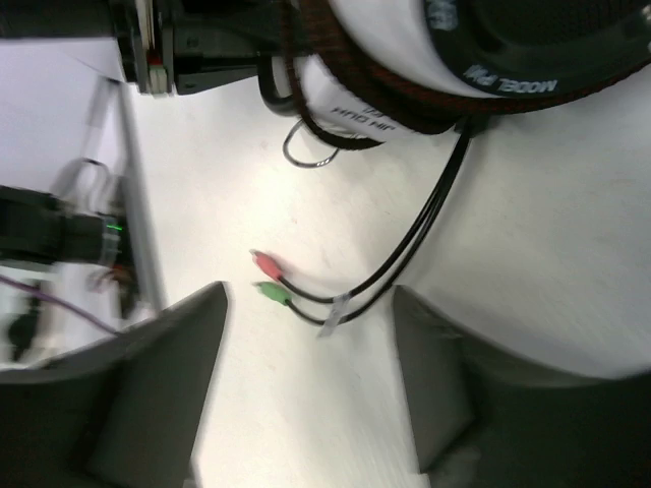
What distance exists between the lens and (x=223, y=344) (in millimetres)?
286

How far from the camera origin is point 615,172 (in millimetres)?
111

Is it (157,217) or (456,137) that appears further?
(157,217)

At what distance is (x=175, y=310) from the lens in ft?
0.37

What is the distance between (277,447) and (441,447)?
0.525 feet

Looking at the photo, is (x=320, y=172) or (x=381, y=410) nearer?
(x=381, y=410)

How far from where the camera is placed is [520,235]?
131 mm

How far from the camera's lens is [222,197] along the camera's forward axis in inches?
12.10

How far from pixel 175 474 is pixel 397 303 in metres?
0.09

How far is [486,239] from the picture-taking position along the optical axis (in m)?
0.14

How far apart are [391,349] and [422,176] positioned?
7.3cm

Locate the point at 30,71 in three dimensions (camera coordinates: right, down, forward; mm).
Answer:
(-455, -274, 605)

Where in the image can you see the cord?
(407, 255)

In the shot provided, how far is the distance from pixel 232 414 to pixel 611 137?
256mm

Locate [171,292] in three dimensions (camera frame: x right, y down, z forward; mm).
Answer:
(-146, 40, 375)

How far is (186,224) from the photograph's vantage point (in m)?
0.36

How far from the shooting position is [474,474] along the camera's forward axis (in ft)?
0.26
